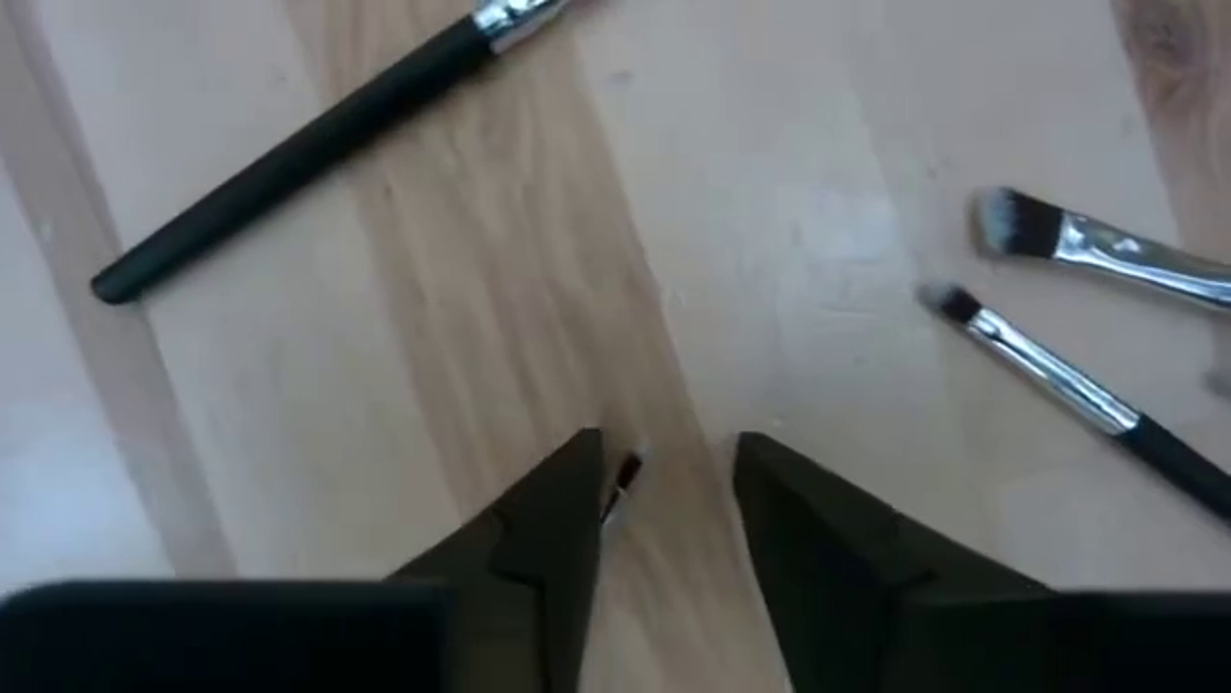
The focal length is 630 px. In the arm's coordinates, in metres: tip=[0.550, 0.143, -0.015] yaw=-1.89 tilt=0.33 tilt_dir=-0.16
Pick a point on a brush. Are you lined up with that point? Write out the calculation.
Brush: pixel (1118, 420)
Spot straight below the gripper: (674, 455)
Error right in the picture ≈ 0.069 m
Error up in the picture ≈ 0.009 m
Picture right, in the arm's axes = (cos(yaw), sin(yaw)) = (cos(-1.89), sin(-1.89)) = (-0.314, -0.949)
Picture up, in the arm's axes = (-sin(yaw), cos(yaw)) = (0.949, -0.314)
Move = error right × picture right + error up × picture up = 0.069 × (-0.314, -0.949) + 0.009 × (0.949, -0.314) = (-0.013, -0.068) m
Goal = tip + move = (0.550, 0.143) + (-0.013, -0.068) = (0.537, 0.075) m
Distance to move = √((-0.013)² + (-0.068)²) = 0.069 m
Lined up (within 0.02 m)? 0.069 ≥ 0.02, so no
